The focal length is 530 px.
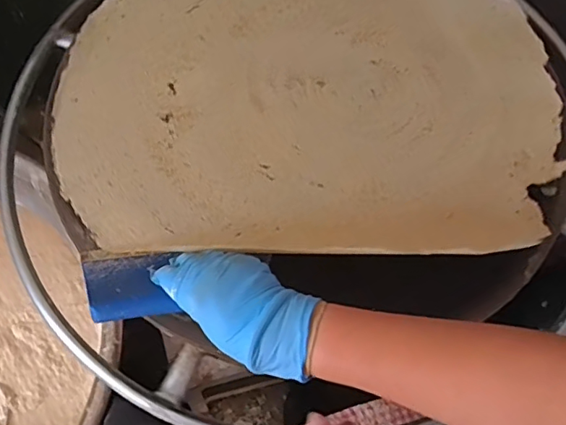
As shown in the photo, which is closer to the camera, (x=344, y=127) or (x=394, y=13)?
(x=344, y=127)

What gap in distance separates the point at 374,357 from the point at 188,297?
0.465 ft

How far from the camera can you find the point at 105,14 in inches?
26.03

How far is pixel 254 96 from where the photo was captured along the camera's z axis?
0.62 metres

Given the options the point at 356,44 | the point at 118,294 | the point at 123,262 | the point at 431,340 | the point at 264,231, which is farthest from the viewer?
the point at 356,44

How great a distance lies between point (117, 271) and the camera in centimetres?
48.0

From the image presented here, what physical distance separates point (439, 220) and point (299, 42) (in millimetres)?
275

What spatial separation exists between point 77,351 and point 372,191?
351mm

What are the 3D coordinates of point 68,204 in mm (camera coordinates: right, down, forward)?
(-229, -9, 546)

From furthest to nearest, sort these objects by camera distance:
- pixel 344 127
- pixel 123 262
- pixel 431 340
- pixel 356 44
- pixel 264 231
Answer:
pixel 356 44 → pixel 344 127 → pixel 264 231 → pixel 123 262 → pixel 431 340

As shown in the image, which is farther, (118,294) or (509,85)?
(509,85)

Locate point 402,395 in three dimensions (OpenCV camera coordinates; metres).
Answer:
(0.082, 0.127, 0.368)

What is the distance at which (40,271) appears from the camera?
0.77 meters

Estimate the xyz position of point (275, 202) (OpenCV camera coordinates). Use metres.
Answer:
(-0.009, -0.010, 0.568)

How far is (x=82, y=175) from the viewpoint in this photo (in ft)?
1.84

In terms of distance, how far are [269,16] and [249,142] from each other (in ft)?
0.62

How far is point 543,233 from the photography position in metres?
0.53

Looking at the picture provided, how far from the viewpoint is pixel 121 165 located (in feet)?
1.87

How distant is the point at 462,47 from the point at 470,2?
0.07 metres

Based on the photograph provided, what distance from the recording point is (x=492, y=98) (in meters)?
0.64

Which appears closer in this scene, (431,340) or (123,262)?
(431,340)

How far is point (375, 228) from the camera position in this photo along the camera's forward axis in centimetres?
55.3

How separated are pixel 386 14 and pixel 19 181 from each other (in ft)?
1.81
